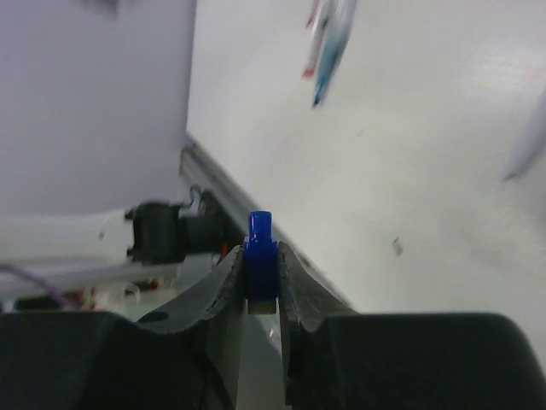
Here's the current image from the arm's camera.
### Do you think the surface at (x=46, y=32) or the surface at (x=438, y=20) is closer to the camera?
Going with the surface at (x=438, y=20).

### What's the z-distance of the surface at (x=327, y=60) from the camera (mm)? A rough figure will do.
Around 284 millimeters.

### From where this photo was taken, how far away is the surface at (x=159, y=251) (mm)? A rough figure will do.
The depth is 438 millimeters.

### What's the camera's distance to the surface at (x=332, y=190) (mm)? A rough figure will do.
Approximately 297 millimeters.

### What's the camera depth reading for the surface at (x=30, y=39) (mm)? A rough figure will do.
537 millimeters, roughly.

